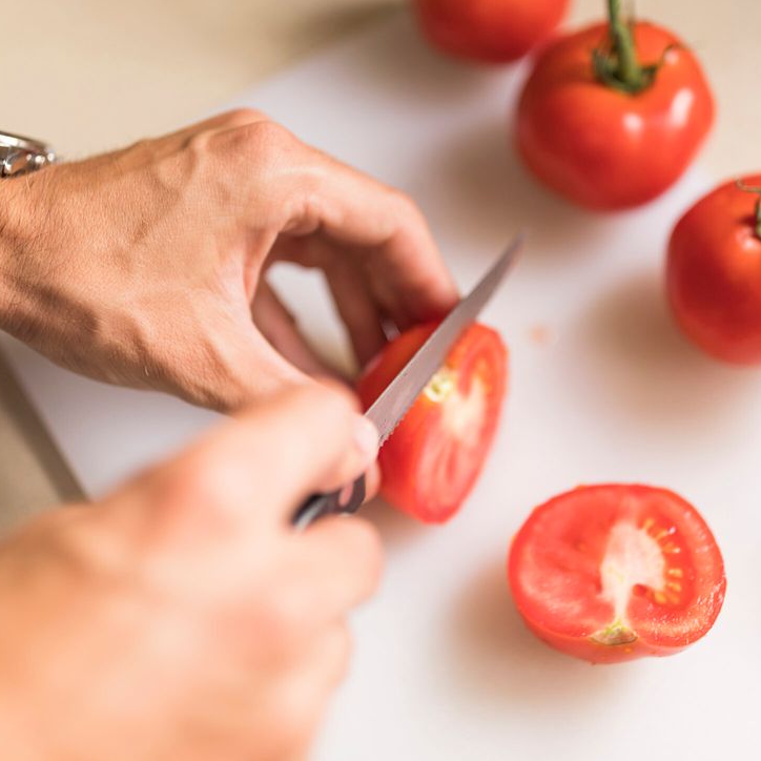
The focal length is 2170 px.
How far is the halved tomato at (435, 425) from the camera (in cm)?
70.1
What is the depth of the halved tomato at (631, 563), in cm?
68.3
